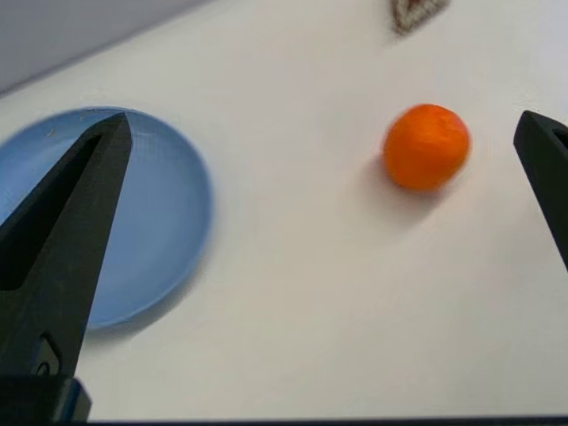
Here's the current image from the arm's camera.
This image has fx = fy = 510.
To tow the plate located at <165, 205> further from the centre of the photo, which side of it should the rope be tied to, left or right?
Answer: Left
Looking at this photo's reflection in a mirror, which side of the picture is the orange located at <426, 145> on, right or left?
Answer: Left
With col = 1 - int(2 * x / width), which index would the plate located at <165, 205> get, column 1 or column 0?
Answer: Column 1
